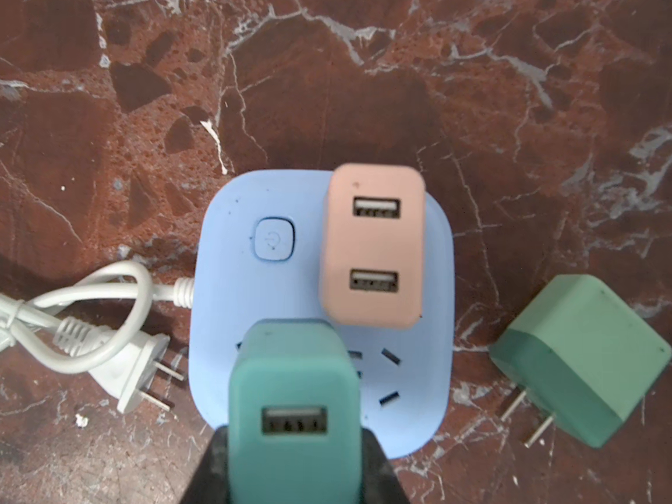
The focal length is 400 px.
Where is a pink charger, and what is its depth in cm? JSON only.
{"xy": [374, 242], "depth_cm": 10.4}
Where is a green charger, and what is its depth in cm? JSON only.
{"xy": [584, 359], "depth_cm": 14.4}
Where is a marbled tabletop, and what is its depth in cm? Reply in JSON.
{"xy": [531, 21], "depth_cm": 18.6}
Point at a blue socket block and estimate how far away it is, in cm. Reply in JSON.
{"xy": [223, 330], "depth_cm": 15.1}
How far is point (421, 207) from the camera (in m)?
0.10
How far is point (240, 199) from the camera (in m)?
0.16
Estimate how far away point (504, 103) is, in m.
0.18
